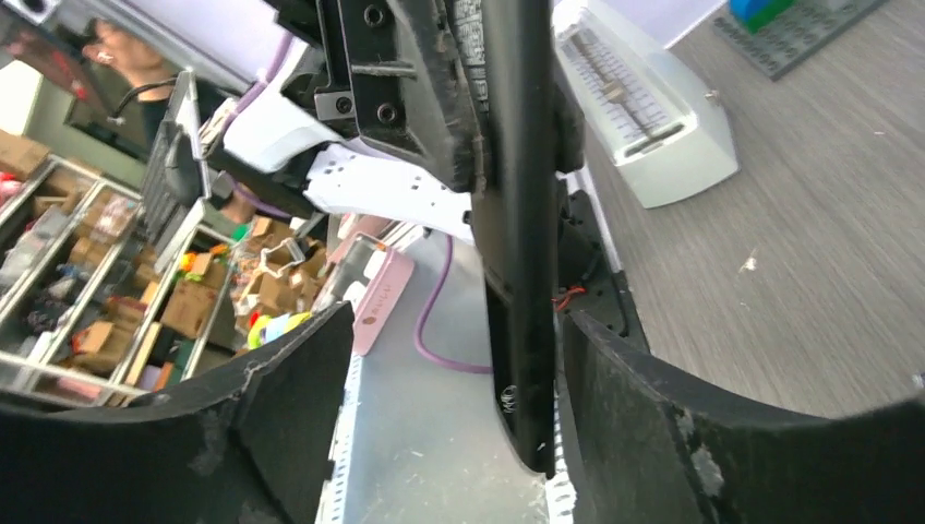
The white metronome at (653, 109) sits 334 millimetres from the gripper's fingertips.
